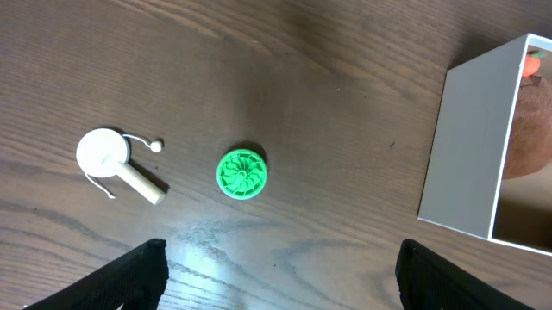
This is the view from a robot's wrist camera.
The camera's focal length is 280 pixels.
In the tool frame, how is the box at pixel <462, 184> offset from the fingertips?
The hand-frame displacement from the fingertips to the box at pixel <462, 184> is 0.184 meters to the right, 0.075 meters down and 0.165 meters forward.
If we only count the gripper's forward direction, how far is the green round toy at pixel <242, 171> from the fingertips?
It's 0.179 meters.
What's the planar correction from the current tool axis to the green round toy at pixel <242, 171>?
You'd move 0.035 meters to the left and 0.069 meters down.
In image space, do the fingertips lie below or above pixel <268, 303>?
The fingertips appear above pixel <268, 303> in the photo.
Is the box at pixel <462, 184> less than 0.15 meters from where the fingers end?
no
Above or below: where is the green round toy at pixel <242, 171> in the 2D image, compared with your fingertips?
The green round toy at pixel <242, 171> appears above the fingertips in the 2D image.
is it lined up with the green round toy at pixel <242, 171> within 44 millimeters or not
no
